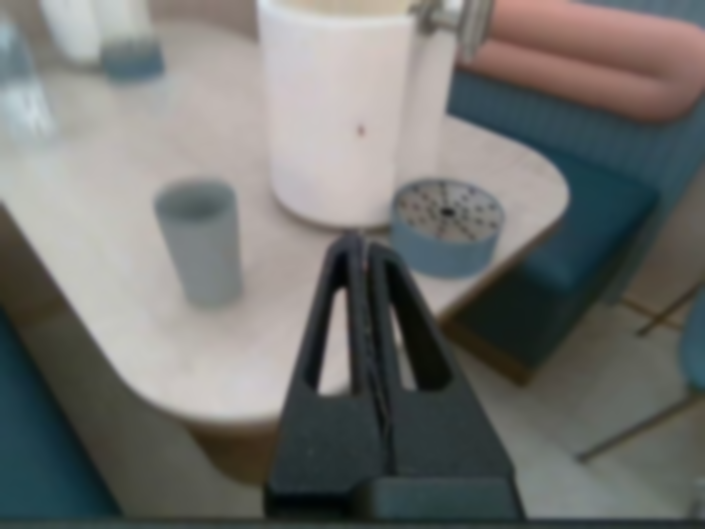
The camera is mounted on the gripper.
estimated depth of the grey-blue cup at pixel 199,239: 42.6 cm.
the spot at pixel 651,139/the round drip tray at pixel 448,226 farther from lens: The spot at pixel 651,139.
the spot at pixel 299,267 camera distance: 55.2 cm.
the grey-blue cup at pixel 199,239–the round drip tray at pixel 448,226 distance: 26.8 cm.
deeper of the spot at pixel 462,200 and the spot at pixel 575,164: The spot at pixel 575,164.
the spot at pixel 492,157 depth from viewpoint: 76.6 cm.
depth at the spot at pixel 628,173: 134.4 cm.
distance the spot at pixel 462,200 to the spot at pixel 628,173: 99.7 cm.
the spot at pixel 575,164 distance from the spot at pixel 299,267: 110.0 cm.
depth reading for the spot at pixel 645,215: 127.2 cm.
